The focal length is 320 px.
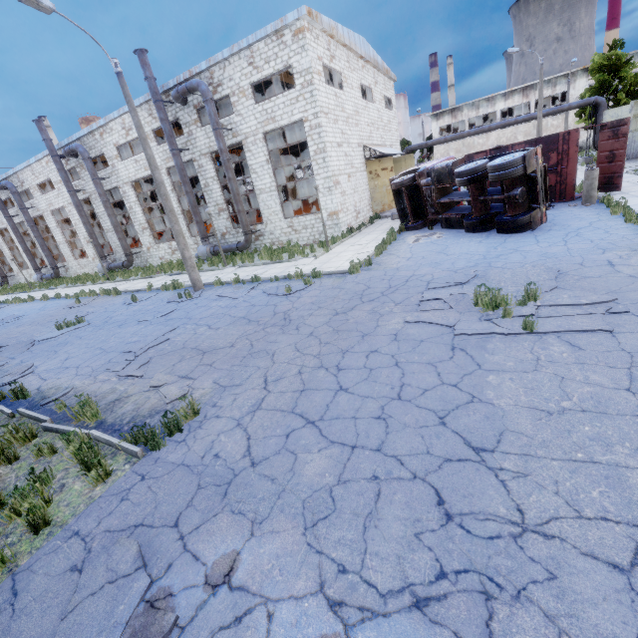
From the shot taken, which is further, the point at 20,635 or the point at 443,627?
the point at 20,635

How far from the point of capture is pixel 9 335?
14.8m

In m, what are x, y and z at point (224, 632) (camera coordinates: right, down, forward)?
(-0.76, 2.53, 2.58)

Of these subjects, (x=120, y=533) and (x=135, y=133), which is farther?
(x=135, y=133)

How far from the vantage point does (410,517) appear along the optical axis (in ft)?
10.2

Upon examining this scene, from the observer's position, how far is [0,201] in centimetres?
3359

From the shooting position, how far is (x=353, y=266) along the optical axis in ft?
38.1

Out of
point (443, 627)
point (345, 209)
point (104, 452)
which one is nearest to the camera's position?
point (443, 627)

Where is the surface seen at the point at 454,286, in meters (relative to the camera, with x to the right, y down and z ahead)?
(3.58, -0.86, 8.46)

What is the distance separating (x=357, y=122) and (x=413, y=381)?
22.7 m

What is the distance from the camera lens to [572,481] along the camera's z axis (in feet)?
10.1

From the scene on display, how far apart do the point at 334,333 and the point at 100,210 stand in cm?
3111

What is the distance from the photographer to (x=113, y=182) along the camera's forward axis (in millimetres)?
26594

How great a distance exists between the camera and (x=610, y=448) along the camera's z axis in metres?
3.32

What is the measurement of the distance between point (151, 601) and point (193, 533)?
0.62 m

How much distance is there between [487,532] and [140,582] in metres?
3.27

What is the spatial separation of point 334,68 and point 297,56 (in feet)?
11.0

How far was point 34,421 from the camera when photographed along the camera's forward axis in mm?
6582

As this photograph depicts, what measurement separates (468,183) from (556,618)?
13.5 m

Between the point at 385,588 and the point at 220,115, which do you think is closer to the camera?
the point at 385,588

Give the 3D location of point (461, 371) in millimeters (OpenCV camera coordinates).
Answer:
(2251, 829, 5055)

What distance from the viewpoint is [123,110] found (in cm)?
2269

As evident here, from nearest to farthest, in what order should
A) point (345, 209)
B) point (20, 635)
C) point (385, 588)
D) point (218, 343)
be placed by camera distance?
point (385, 588) < point (20, 635) < point (218, 343) < point (345, 209)
